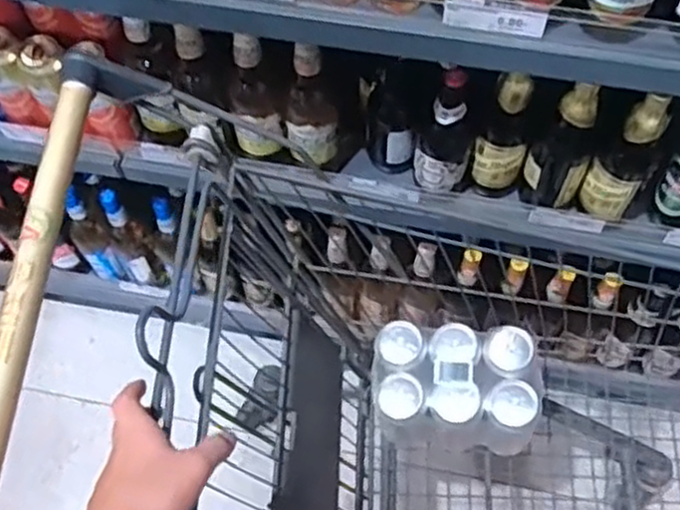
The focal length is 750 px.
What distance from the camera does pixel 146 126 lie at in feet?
3.690

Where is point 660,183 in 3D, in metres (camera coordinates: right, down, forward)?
(0.442, -0.098, 1.027)

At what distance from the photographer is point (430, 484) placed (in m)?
1.026

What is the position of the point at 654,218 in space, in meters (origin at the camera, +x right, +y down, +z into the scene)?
(0.443, -0.051, 1.050)

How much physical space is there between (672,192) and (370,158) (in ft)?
1.426

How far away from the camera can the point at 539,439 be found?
104.7 centimetres

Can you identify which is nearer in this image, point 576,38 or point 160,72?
point 576,38

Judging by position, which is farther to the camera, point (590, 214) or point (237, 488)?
point (590, 214)

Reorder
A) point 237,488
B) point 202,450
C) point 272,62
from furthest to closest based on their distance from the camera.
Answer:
point 272,62, point 237,488, point 202,450

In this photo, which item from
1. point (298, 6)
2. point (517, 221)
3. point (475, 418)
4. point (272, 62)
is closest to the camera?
point (298, 6)

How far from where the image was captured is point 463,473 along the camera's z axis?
103.3 centimetres

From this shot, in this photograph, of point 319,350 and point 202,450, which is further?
point 319,350

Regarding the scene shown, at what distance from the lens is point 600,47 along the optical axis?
30.66 inches

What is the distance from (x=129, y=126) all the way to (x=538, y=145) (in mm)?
589

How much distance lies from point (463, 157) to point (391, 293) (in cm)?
38.1

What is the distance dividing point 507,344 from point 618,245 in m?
0.285

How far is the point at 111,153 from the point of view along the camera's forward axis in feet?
3.763

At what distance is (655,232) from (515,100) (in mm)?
305

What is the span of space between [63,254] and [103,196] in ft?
0.721

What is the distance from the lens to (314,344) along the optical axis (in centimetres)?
85.5

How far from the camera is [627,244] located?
107.1 centimetres

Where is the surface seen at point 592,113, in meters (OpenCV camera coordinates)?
(0.308, -0.173, 0.910)

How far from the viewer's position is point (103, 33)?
3.501 ft
